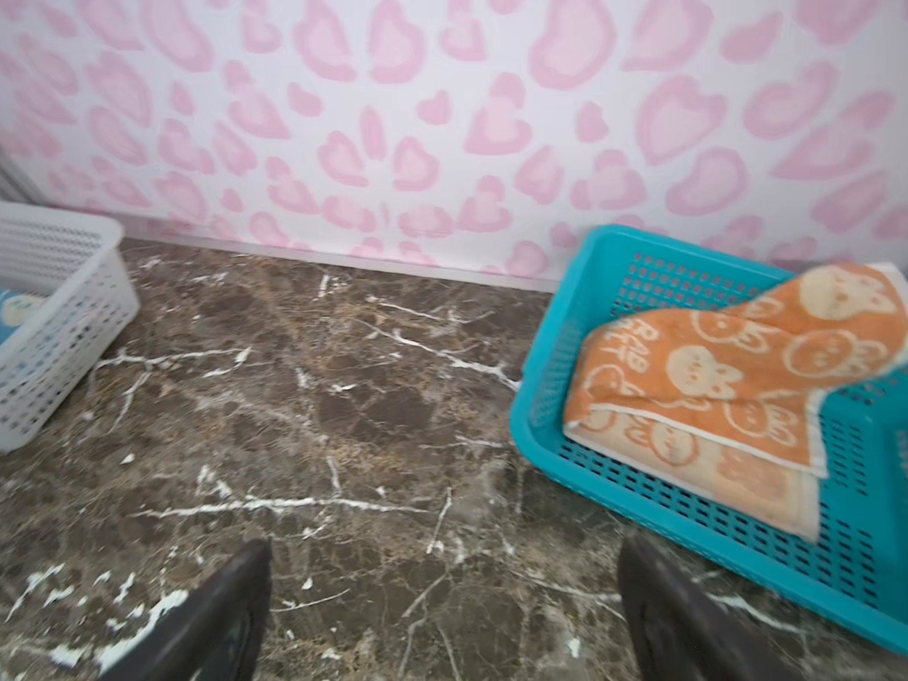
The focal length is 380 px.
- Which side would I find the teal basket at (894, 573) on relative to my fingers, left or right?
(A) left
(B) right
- B
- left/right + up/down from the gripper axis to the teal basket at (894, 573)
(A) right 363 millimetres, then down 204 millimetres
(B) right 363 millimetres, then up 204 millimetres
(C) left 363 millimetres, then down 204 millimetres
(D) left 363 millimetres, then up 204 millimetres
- A
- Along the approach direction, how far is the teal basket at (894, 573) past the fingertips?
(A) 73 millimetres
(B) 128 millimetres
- B
